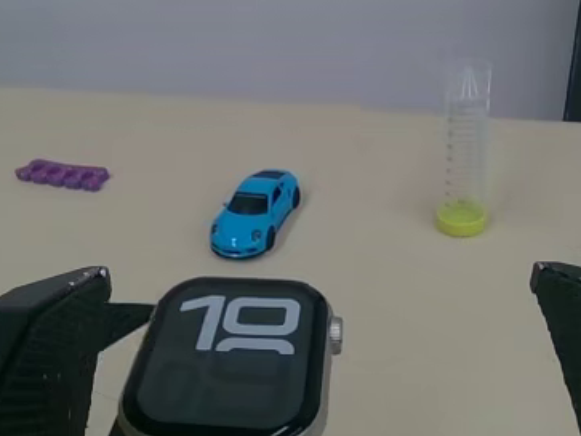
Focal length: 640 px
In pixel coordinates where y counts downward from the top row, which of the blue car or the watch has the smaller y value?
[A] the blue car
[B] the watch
[A] the blue car
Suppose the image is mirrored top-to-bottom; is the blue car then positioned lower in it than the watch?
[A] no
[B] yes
[B] yes
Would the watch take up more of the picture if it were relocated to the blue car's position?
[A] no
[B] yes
[A] no
